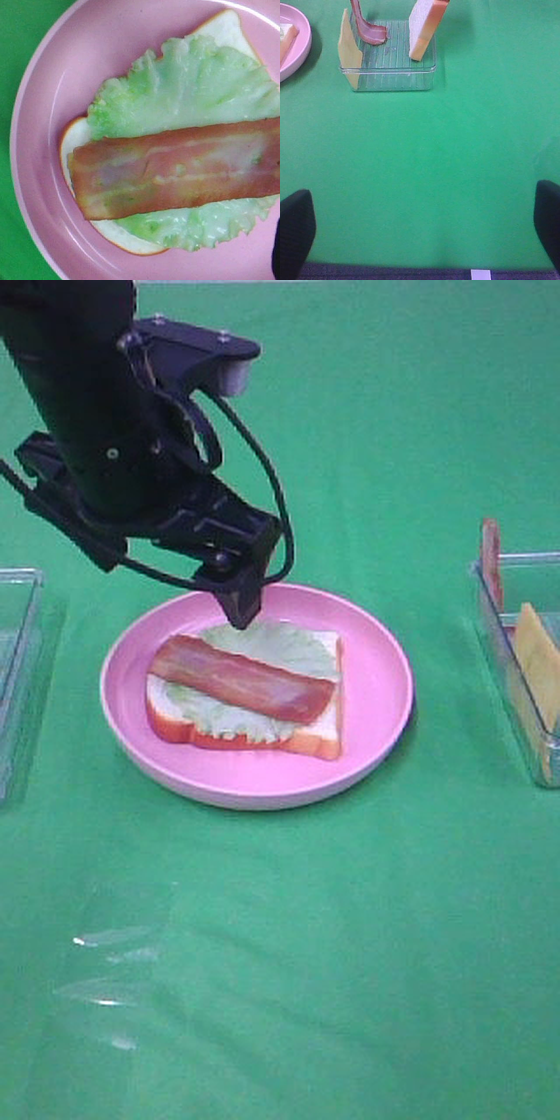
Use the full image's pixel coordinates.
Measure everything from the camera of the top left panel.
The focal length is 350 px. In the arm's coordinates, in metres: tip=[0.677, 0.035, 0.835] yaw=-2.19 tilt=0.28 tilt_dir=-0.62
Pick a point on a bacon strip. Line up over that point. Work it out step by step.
Bacon strip: pixel (191, 166)
Spot straight below the gripper: (130, 201)
Gap right in the picture ≈ 0.031 m
Gap up in the picture ≈ 0.018 m
Picture right, in the arm's axes = (cos(yaw), sin(yaw)) = (cos(-2.19), sin(-2.19)) = (-0.580, -0.814)
Picture up, in the arm's axes = (-sin(yaw), cos(yaw)) = (0.814, -0.580)
Move = gap right × picture right + gap up × picture up = 0.031 × (-0.580, -0.814) + 0.018 × (0.814, -0.580) = (-0.003, -0.036) m
Target = tip + move = (0.677, 0.035) + (-0.003, -0.036) = (0.674, -0.001) m
Distance to move = √((-0.003)² + (-0.036)²) = 0.036 m
Lined up to begin with (within 0.02 m)? 0.036 ≥ 0.02, so no
